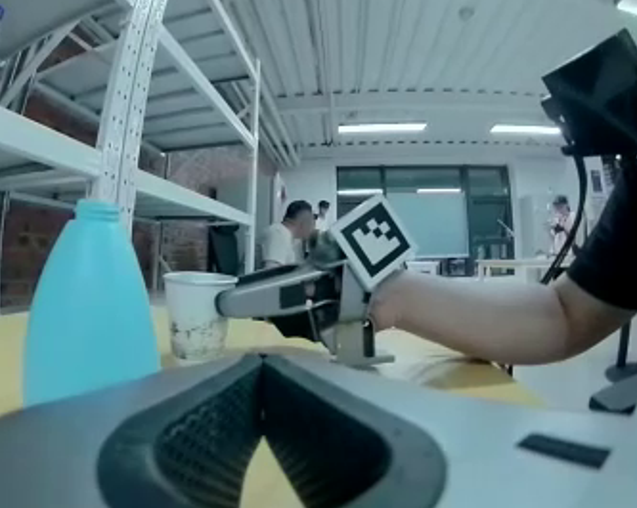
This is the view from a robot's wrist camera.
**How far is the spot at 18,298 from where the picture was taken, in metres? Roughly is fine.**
0.70 metres

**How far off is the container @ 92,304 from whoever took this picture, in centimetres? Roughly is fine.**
11 centimetres

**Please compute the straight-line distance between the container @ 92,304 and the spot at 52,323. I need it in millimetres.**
23 millimetres

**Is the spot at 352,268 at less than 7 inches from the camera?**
nope

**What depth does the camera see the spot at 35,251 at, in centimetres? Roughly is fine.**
76 centimetres

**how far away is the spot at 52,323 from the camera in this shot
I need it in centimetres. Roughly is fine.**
10 centimetres

